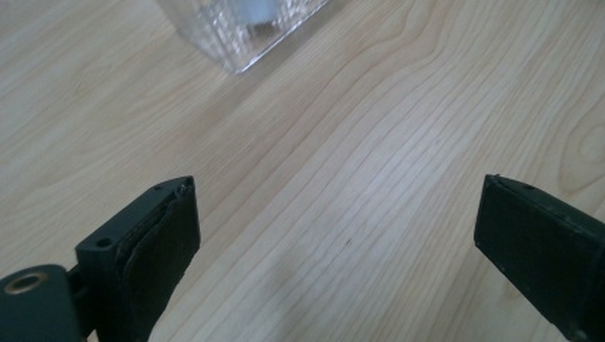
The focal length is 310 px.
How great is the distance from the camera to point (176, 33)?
0.235 meters

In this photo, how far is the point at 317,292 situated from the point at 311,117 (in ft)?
0.314

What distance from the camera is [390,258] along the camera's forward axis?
14.1cm

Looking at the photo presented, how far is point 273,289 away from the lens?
0.472 ft

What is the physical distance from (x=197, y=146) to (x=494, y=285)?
0.168 m

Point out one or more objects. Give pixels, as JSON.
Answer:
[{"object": "clear container", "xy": [243, 27]}]

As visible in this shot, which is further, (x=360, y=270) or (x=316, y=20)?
(x=316, y=20)

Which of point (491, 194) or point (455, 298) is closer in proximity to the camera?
point (491, 194)

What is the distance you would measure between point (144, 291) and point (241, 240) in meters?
0.093

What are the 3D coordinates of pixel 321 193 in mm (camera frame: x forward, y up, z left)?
(160, -11, -10)

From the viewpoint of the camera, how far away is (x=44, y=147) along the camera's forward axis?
0.207 m

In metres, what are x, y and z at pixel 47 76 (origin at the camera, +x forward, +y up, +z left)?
(0.239, 0.074, 0.198)

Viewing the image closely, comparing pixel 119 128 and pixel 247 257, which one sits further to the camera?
pixel 119 128

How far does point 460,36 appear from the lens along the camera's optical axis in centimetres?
18.9

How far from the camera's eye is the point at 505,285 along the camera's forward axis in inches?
5.09

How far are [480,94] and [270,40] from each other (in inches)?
5.19

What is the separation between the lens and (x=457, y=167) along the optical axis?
6.07 inches

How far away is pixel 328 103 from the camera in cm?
18.3
